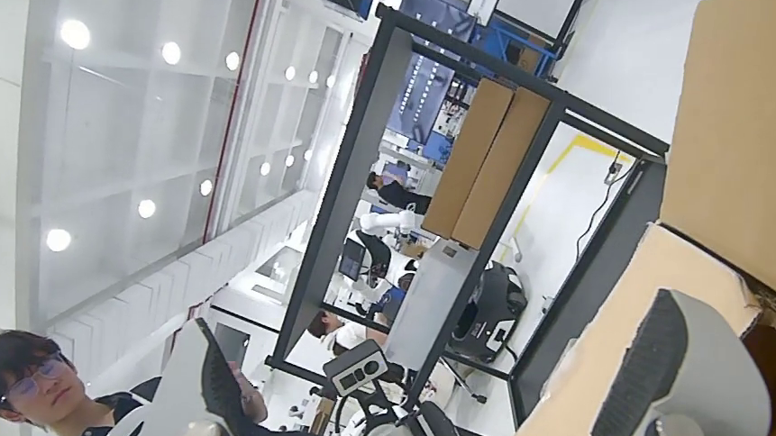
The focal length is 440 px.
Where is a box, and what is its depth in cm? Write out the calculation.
Pixel: (493, 97)
Opposite edges: (433, 232), (498, 84)
Span in pixels = sqrt((498 - 433)^2 + (232 - 84)^2) = 162 px
Physical span ≈ 30.0 cm
Depth = focal length * physical span / span in pixels = 440 * 30.0 / 162 = 81.5 cm
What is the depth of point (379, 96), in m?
0.84
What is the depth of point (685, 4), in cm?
191.5
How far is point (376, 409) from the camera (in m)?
0.53
